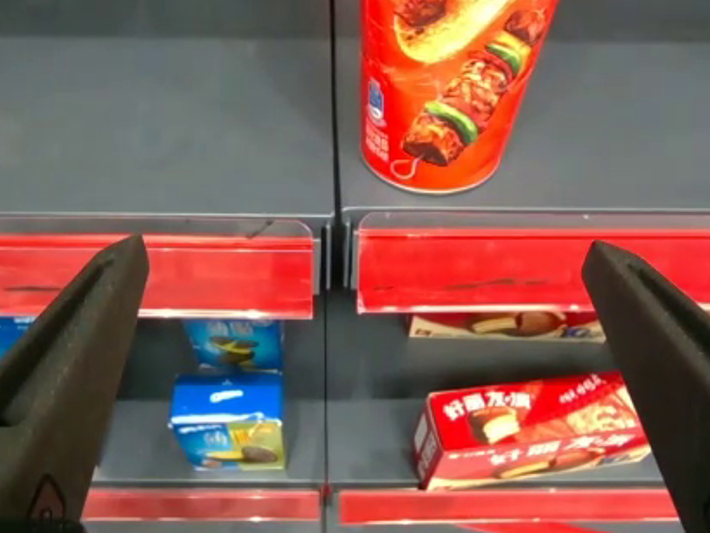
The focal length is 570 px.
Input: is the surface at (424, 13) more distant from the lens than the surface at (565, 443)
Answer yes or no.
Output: No
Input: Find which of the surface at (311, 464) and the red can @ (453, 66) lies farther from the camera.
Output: As for the surface at (311, 464) and the red can @ (453, 66), the farther away is the surface at (311, 464).
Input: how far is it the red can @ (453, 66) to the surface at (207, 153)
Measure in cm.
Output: The distance from the red can @ (453, 66) to the surface at (207, 153) is 11.9cm.
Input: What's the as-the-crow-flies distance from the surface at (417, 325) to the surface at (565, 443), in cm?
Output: The surface at (417, 325) and the surface at (565, 443) sit about 19.6cm from each other.
